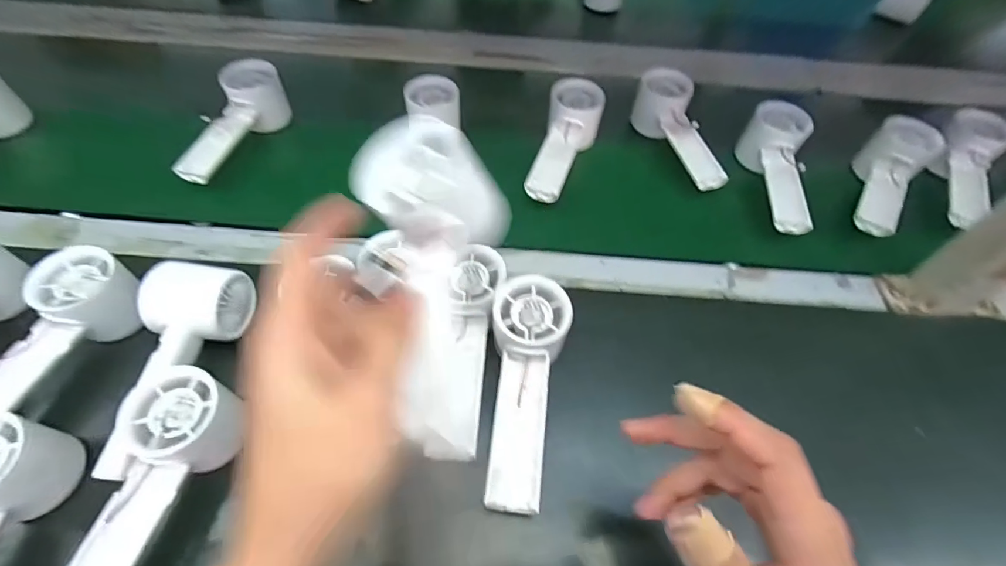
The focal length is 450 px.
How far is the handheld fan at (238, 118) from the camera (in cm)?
48.1
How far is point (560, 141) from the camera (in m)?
0.46
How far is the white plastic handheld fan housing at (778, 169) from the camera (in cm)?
47.3
